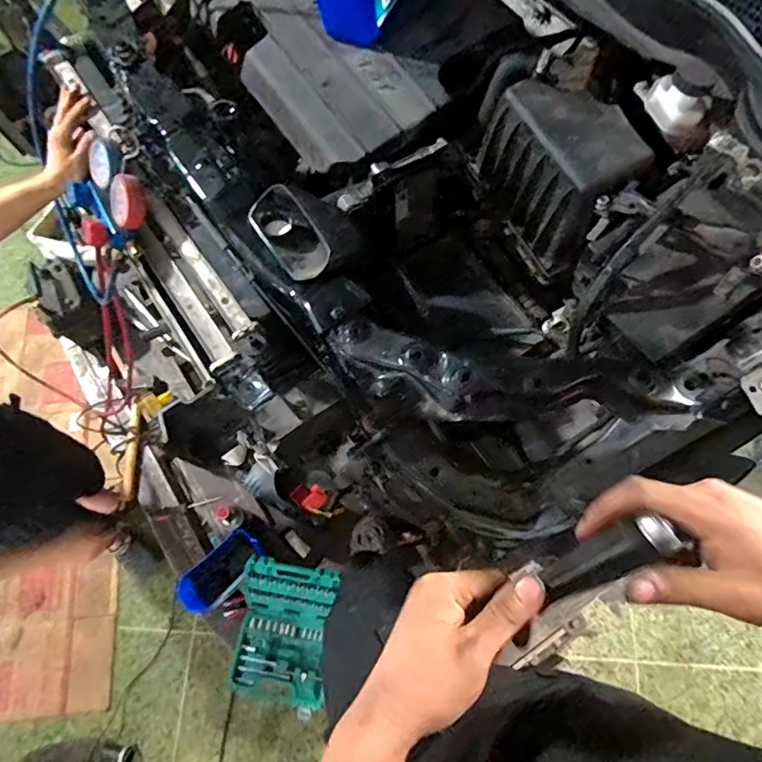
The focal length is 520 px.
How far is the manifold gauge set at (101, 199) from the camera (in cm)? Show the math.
Edges: (110, 141), (111, 246)
Actual size: about 16.1 cm
Size in the image = sqrt((111 - 110)^2 + (246 - 141)^2) = 105 px
Distance = focal length * actual size / size in the image = 520 * 16.1 / 105 = 79.7 cm
